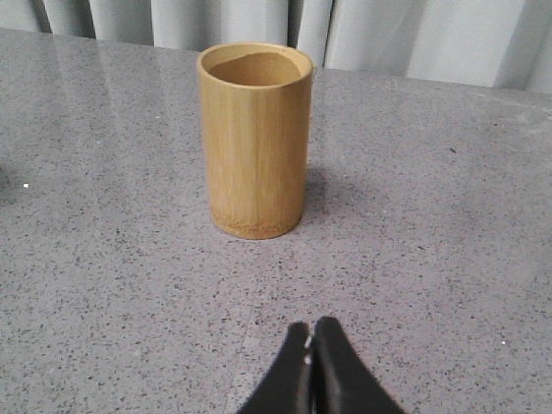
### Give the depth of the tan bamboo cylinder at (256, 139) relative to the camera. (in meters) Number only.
0.329

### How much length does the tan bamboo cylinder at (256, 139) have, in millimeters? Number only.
151

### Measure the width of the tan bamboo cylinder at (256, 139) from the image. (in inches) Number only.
3.0

